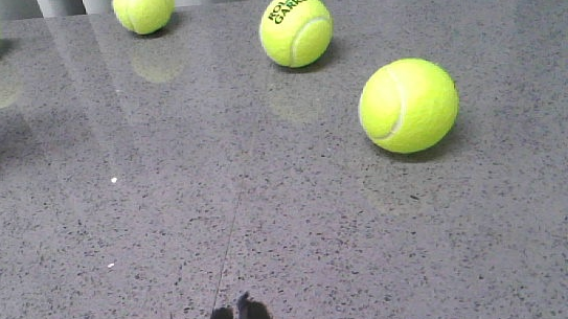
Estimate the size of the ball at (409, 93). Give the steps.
Actual span ≈ 6.5 cm
Edges: (409, 59), (409, 152)
Apparent span = 152 − 59 = 93 px
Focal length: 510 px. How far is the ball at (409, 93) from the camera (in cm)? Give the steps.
Depth = focal length × actual span ÷ apparent span = 510 × 6.5 ÷ 93 = 35.6 cm
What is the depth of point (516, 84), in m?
0.431
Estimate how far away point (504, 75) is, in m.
0.443
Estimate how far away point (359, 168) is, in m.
0.384
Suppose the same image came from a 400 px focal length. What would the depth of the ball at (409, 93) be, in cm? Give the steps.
Depth = focal length × actual span ÷ apparent span = 400 × 6.5 ÷ 93 = 28.0 cm
